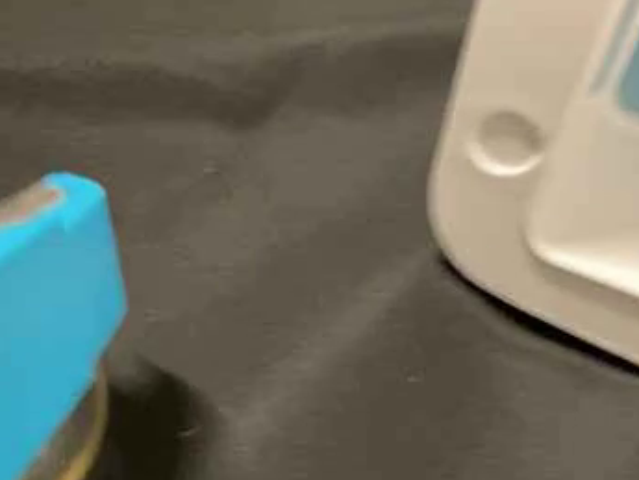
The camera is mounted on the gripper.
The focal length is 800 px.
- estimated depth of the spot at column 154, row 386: 7.9in.
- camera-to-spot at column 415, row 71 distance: 12.6in.
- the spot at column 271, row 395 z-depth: 8.1in.
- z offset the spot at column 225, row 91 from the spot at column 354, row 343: 3.0in.
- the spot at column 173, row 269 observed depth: 9.3in.
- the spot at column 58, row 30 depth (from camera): 12.1in.
